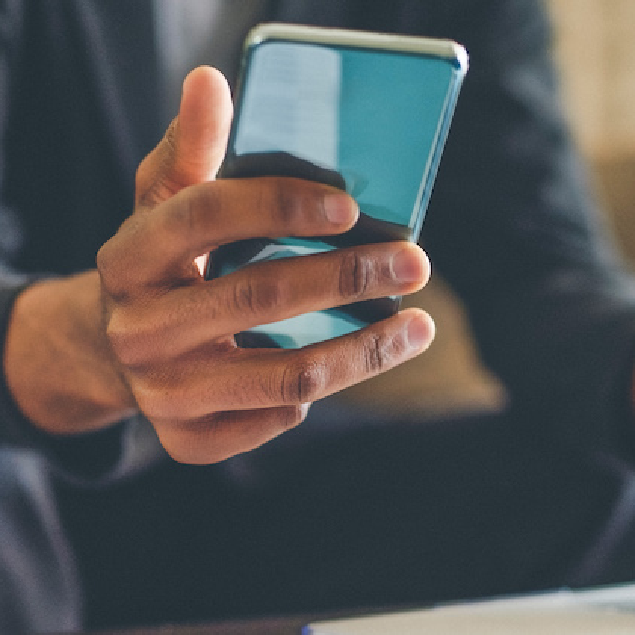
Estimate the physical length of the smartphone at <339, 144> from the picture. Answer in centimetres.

14.0 cm

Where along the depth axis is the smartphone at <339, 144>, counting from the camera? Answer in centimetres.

49.3 cm

